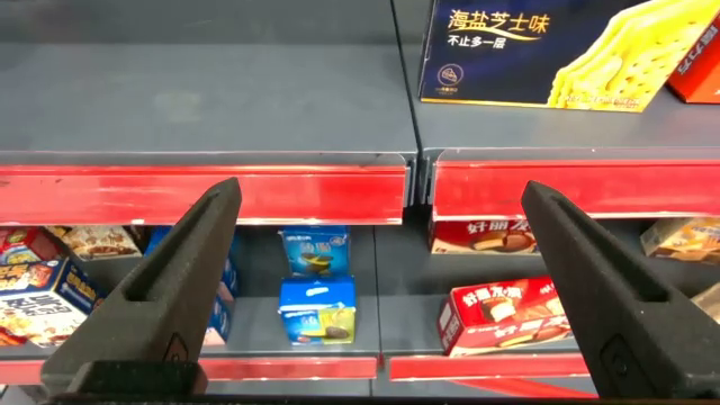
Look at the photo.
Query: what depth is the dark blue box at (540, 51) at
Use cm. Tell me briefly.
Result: 23.6 cm or so.
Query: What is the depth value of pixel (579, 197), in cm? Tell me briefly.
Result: Its depth is about 24.4 cm.
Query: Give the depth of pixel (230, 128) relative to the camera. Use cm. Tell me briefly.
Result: Somewhere near 25.1 cm.
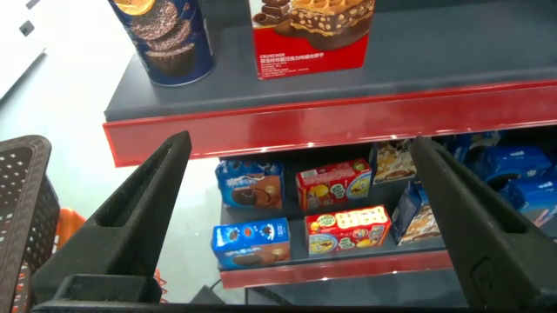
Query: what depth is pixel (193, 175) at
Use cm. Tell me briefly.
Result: 145.6 cm or so.
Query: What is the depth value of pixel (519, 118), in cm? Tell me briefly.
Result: Its depth is about 25.2 cm.
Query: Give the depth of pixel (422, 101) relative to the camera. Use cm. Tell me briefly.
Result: Somewhere near 24.1 cm.
